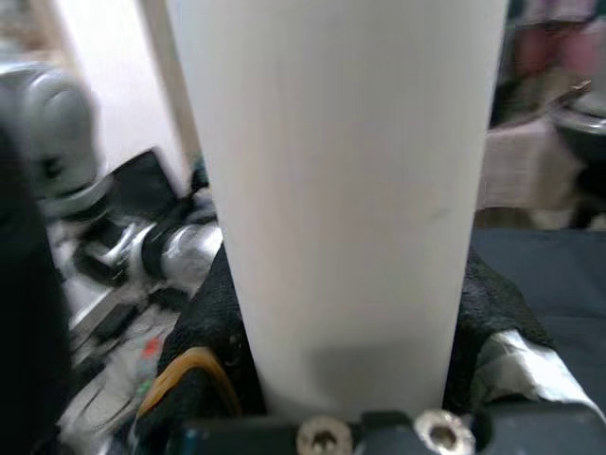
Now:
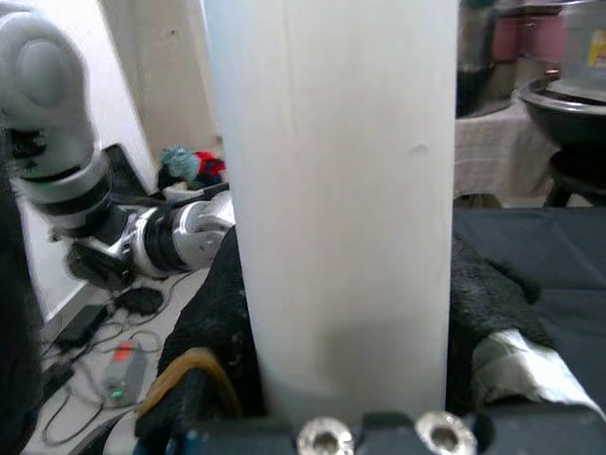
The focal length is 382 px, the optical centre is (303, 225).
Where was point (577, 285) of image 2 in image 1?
[577, 311]
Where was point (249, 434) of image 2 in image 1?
on the gripper
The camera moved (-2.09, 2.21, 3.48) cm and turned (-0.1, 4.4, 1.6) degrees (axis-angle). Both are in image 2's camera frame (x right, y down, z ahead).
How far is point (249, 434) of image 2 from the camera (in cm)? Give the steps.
Match in image 1: it moves with the camera, so can't triangulate
Estimated depth ~ 5.5 cm
